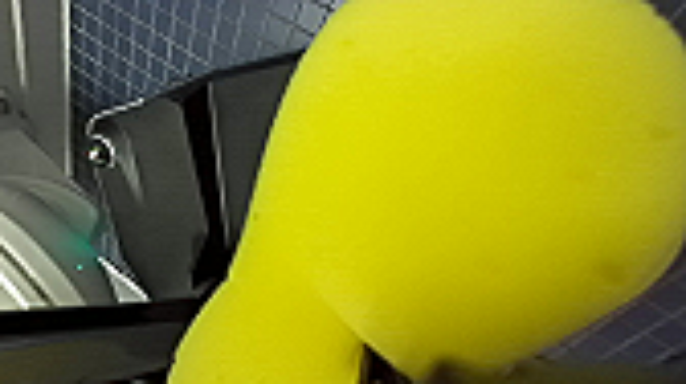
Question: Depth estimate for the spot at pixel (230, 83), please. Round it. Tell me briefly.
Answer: Roughly 47 centimetres.

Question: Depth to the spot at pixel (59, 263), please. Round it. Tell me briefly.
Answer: 56 centimetres or so.

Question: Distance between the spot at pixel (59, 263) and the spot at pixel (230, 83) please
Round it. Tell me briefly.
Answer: approx 41 centimetres

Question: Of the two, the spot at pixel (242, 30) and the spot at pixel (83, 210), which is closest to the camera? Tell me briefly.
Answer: the spot at pixel (242, 30)

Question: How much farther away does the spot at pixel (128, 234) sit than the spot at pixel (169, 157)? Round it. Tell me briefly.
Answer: Roughly 10 centimetres farther from the camera.

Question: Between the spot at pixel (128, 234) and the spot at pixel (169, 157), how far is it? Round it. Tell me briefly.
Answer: About 19 centimetres, straight-line.

